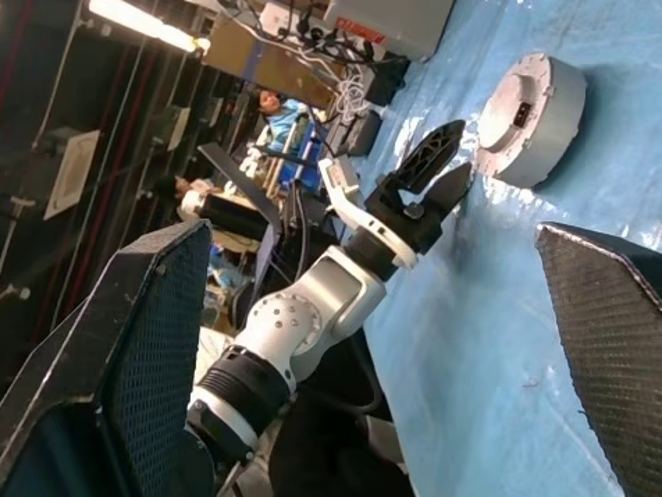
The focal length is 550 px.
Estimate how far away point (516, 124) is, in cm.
33.2
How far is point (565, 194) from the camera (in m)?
0.329
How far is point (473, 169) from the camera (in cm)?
46.8
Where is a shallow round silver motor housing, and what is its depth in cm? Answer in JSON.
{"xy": [530, 117], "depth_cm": 32.6}
